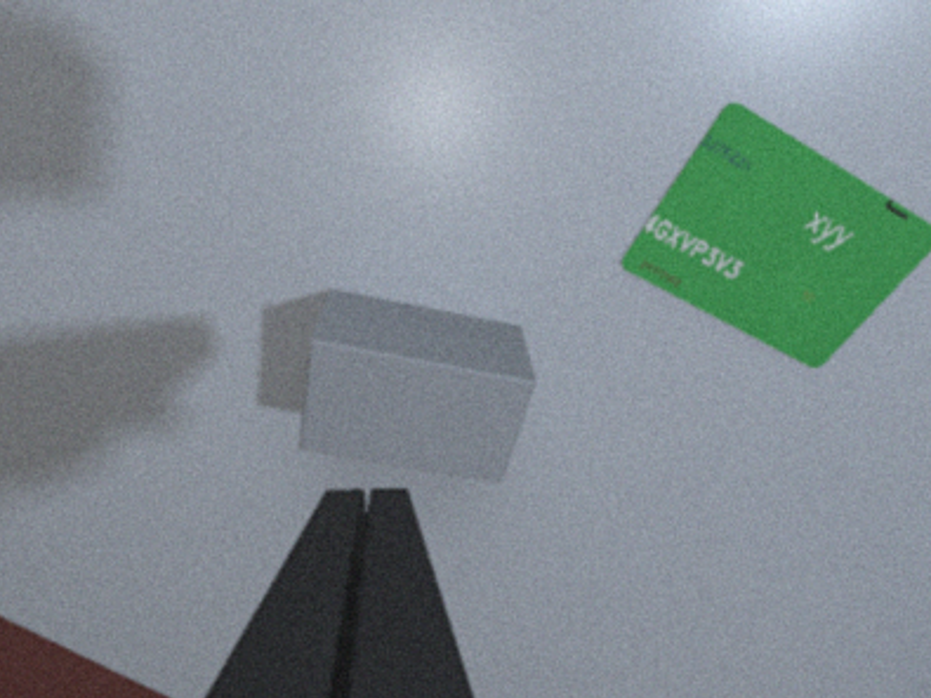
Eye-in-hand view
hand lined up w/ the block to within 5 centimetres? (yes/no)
Yes.
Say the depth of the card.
19.3 centimetres.
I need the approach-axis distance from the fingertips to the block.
7.6 centimetres.
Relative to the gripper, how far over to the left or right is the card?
12.2 centimetres right.
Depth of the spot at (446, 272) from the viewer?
20.2 centimetres.
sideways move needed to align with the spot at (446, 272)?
1.7 centimetres right.
